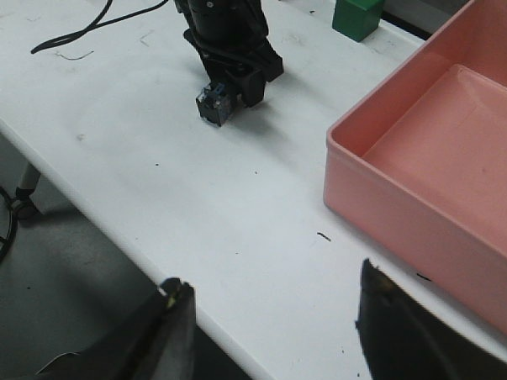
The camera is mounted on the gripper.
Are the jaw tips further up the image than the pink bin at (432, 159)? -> no
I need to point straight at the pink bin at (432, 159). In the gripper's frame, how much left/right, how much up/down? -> 17.7 centimeters right, 5.6 centimeters down
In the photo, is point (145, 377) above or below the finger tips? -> below
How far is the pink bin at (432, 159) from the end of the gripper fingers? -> 39.0 centimeters
